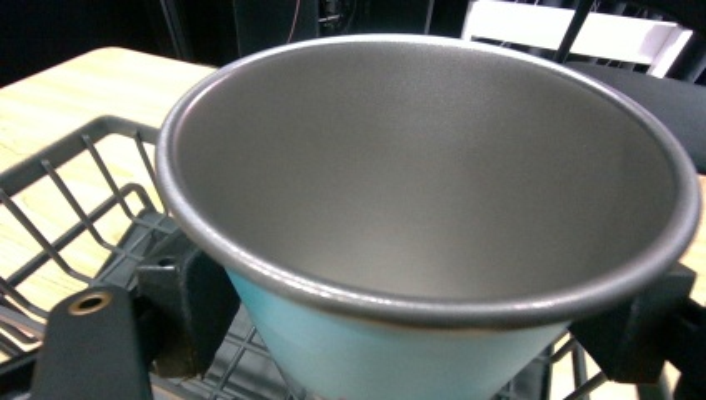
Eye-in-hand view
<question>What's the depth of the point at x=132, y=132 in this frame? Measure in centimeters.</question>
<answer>About 17.2cm</answer>
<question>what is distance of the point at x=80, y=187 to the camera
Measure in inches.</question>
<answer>About 11.1in</answer>
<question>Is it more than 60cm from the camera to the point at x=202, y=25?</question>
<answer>Yes</answer>
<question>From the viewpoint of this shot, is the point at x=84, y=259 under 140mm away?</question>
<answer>No</answer>
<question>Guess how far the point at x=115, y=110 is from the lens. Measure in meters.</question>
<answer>About 0.367m</answer>
